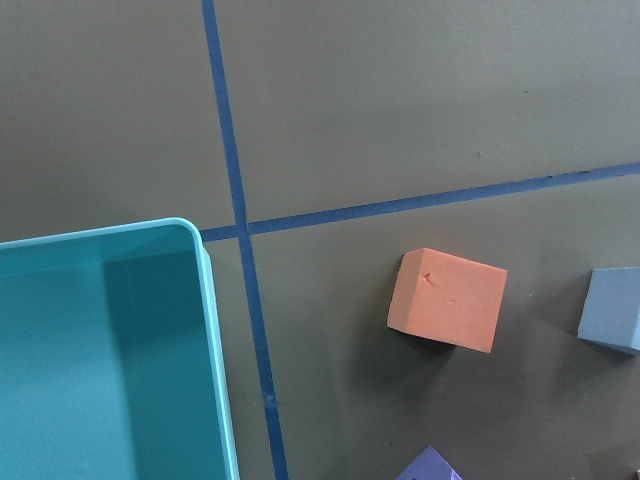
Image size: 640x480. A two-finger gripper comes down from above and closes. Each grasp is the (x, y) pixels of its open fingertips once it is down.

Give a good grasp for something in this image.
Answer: [[433, 243], [446, 354]]

